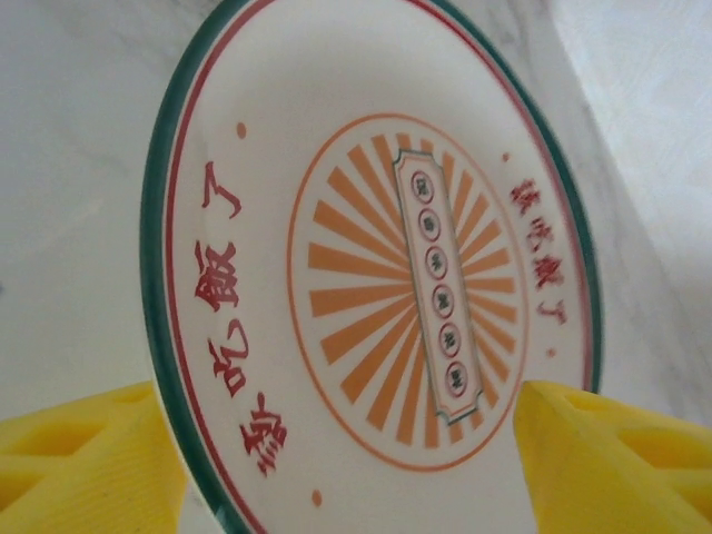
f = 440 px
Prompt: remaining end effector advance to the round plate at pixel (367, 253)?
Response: Around 2.3 inches to go.

